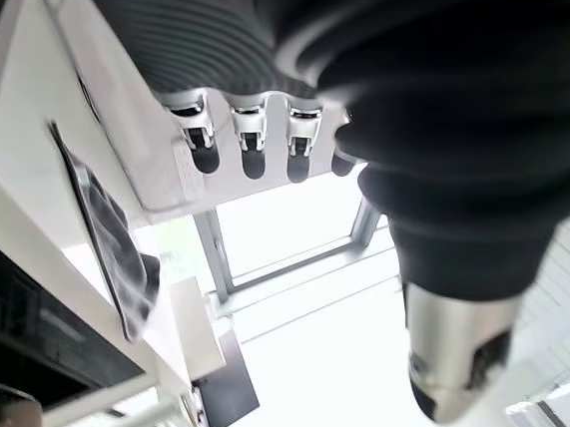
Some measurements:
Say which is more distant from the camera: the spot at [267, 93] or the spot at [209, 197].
That would be the spot at [209, 197].

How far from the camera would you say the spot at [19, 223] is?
271 millimetres.

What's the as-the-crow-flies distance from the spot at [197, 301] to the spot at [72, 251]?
Just about 705 millimetres.

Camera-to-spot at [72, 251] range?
About 328 millimetres.

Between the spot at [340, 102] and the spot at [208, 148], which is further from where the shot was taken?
The spot at [208, 148] is more distant.

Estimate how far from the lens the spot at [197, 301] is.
The depth is 987 millimetres.

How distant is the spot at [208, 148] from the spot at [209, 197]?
Roughly 974 millimetres.

